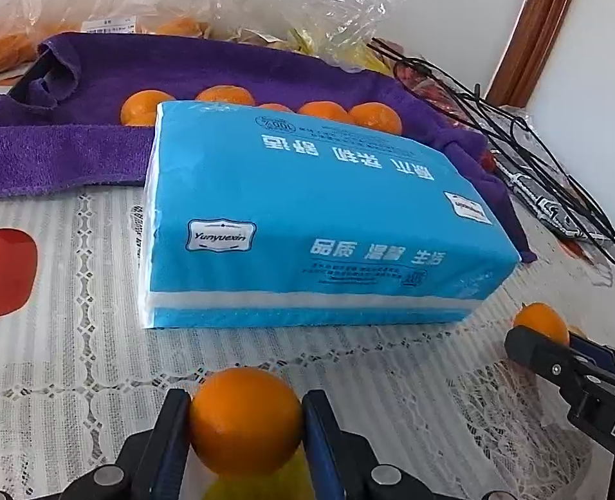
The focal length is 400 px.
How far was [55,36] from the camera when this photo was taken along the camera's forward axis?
25.5 centimetres

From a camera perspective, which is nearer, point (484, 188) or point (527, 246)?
point (484, 188)

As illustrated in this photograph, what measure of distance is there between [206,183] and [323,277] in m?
0.051

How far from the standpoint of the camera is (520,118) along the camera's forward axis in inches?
19.78

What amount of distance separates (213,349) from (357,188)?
3.12 inches

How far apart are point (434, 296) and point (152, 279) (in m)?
0.116

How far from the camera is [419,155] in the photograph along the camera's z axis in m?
0.184

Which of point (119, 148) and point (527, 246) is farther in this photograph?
point (527, 246)

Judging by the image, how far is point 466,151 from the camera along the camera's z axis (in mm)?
315

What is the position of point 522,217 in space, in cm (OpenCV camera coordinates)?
(20.7, -3.6, 34.0)

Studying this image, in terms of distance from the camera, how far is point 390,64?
43.7 cm

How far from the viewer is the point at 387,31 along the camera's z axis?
21.02 inches

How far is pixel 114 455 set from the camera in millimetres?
99

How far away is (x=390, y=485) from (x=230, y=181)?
0.094m

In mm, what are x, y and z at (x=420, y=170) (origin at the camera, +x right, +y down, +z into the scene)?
(51, -36, 170)

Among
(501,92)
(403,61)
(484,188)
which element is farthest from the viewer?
(501,92)

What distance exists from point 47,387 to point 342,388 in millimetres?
110

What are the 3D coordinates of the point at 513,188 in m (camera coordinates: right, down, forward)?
(0.228, -0.072, 0.391)

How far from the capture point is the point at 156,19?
30.9 centimetres

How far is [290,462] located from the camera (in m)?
0.116

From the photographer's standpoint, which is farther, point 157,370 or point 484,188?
point 484,188

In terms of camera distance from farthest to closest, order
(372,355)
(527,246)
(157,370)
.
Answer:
(527,246), (372,355), (157,370)

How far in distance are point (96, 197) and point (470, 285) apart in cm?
18.5
